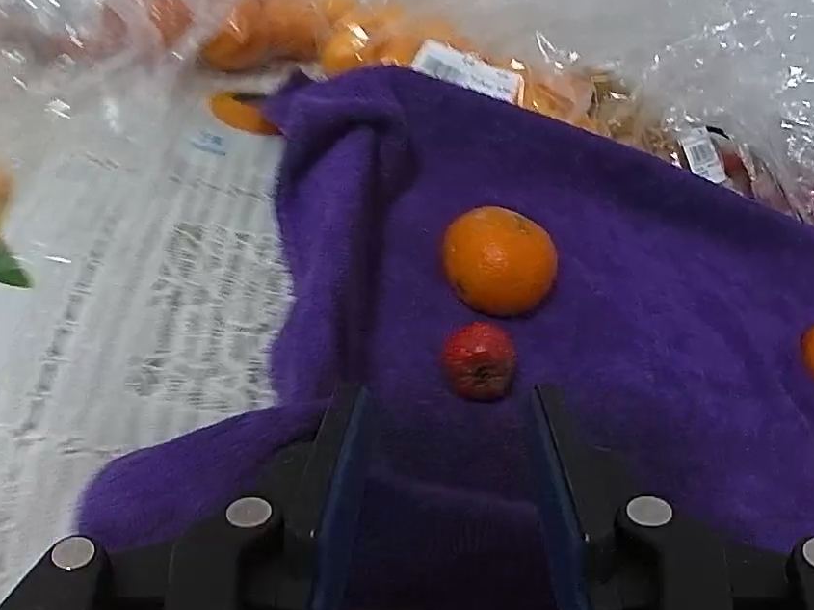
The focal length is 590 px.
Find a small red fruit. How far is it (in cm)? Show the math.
Location: (479, 361)
Edge pixels: (479, 322), (479, 401)
Span in the image = 401 − 322 = 79 px
Actual span ≈ 2.5 cm
Depth = focal length × actual span / span in the image = 590 × 2.5 / 79 = 18.7 cm
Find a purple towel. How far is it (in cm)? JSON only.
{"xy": [650, 198], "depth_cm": 30.4}
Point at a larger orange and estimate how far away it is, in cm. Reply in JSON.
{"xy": [501, 260], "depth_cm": 20.1}
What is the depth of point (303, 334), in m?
0.14
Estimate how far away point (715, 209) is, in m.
0.31
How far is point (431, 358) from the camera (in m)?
0.19
